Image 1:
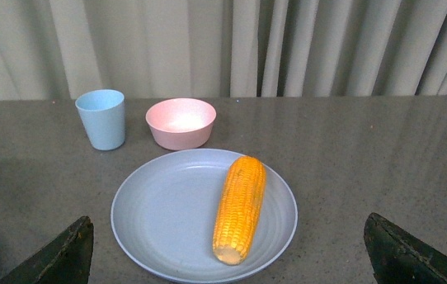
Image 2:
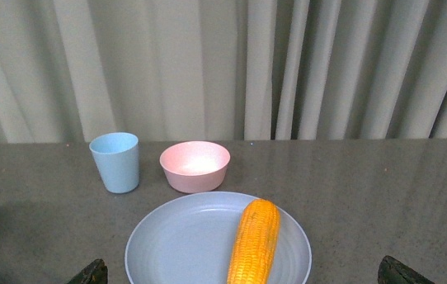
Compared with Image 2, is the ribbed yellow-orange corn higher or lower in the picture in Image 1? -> Higher.
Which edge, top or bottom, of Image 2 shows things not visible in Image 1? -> Top.
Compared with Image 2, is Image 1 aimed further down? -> Yes.
